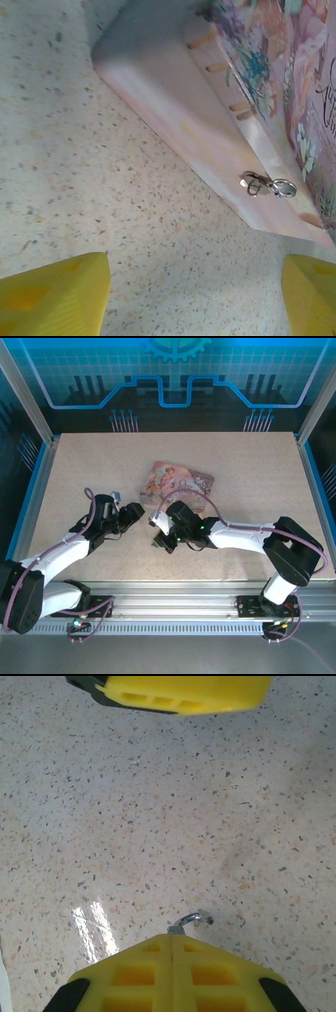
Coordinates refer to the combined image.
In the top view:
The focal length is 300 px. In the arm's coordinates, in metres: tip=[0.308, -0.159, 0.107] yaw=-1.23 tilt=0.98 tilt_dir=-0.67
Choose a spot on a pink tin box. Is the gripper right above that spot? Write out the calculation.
Pink tin box: at (175, 89)
Where the gripper would land: (50, 221)
Gap right in the picture ≈ 0.040 m
Gap up in the picture ≈ 0.069 m
Picture right, in the arm's axes = (cos(yaw), sin(yaw)) = (cos(-1.23), sin(-1.23)) = (0.334, -0.942)
Picture up, in the arm's axes = (-sin(yaw), cos(yaw)) = (0.942, 0.334)
Move = gap right × picture right + gap up × picture up = 0.040 × (0.334, -0.942) + 0.069 × (0.942, 0.334) = (0.078, -0.015) m
Target = tip + move = (0.308, -0.159) + (0.078, -0.015) = (0.386, -0.174) m
Length of the move = √(0.078² + (-0.015)²) = 0.079 m
Lined up (within 0.02 m)? 0.079 ≥ 0.02, so no
